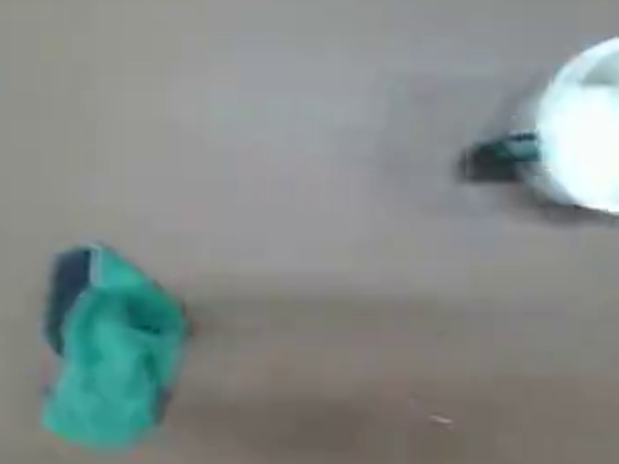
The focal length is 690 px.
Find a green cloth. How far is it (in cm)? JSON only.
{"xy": [121, 328], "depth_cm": 45.9}
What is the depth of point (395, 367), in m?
0.491
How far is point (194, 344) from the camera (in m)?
0.496
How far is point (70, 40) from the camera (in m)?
0.462
